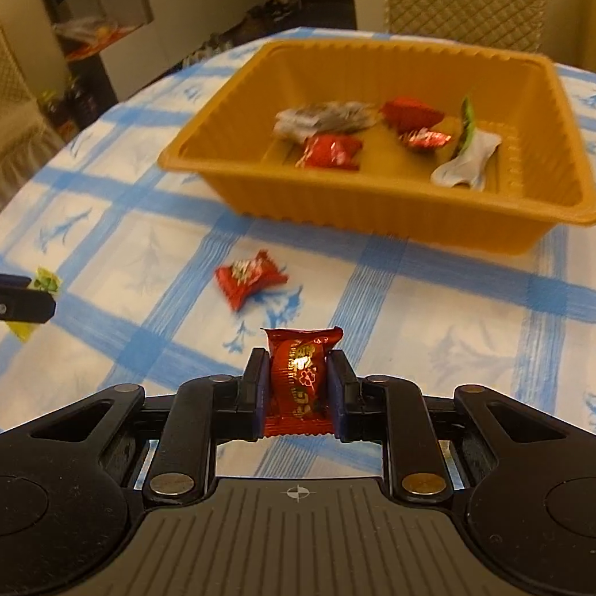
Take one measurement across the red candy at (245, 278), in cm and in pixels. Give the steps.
Real span ≈ 3.7 cm
Opposite edges: (223, 292), (273, 262)
Apparent span = sqrt((273 - 223)^2 + (292 - 262)^2) = 58 px
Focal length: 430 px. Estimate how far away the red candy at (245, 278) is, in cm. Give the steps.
Distance from the camera = focal length * real span / apparent span = 430 * 3.7 / 58 = 27.4 cm
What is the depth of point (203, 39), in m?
2.369
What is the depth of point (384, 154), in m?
0.344
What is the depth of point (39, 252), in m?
0.340
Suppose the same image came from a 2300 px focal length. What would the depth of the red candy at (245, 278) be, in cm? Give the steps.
Distance from the camera = focal length * real span / apparent span = 2300 * 3.7 / 58 = 146.7 cm
